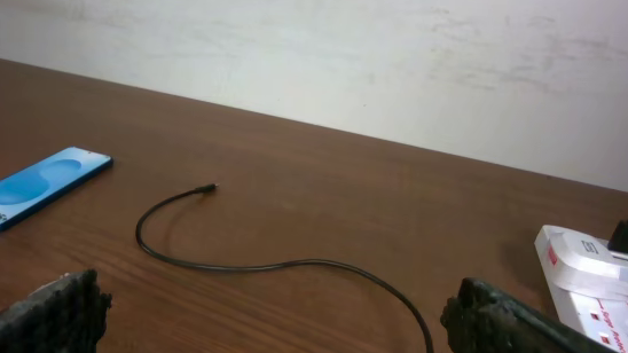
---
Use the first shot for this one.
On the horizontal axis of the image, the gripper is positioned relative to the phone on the right.
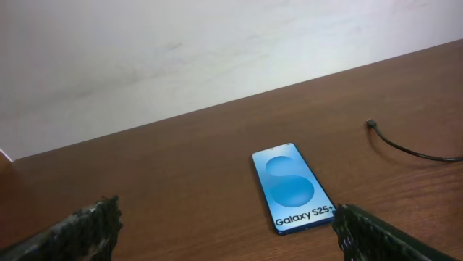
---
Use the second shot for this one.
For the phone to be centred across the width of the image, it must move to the left.
